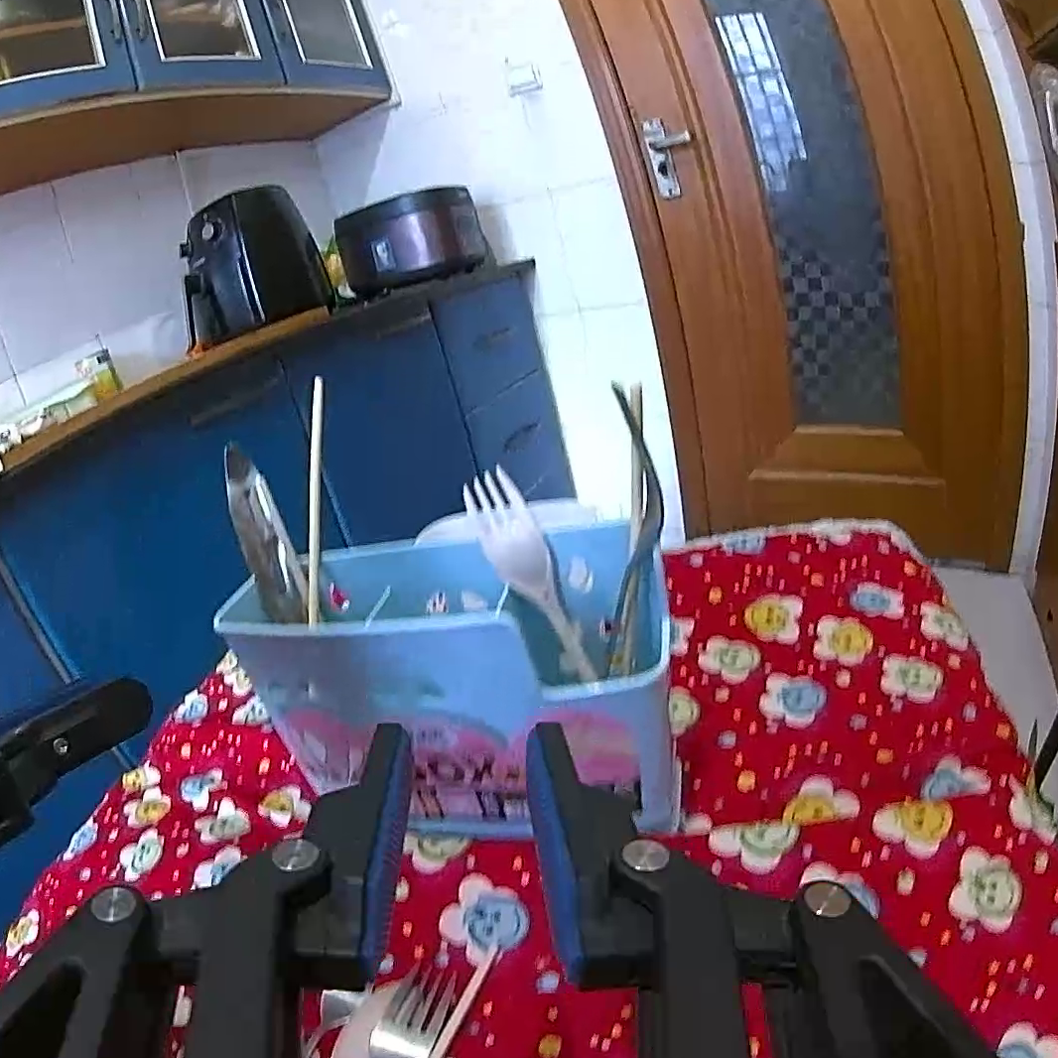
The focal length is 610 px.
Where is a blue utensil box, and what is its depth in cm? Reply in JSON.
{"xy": [421, 639], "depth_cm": 21.6}
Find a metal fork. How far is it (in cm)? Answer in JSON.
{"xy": [410, 1024], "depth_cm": 19.8}
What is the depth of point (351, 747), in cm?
26.3
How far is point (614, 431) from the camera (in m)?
1.450
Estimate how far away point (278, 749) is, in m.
0.390
